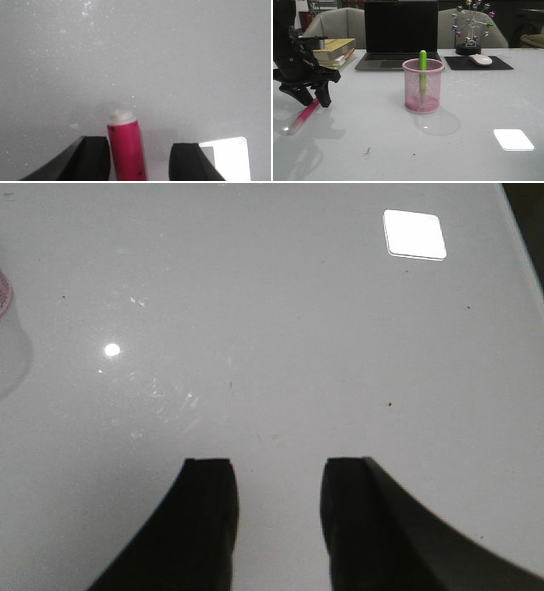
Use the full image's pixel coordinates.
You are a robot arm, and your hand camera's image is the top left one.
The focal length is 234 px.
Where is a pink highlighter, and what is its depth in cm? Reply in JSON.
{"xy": [127, 168], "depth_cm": 11.0}
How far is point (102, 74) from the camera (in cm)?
12.3
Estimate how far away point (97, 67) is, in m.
0.122
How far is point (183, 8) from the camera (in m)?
0.125
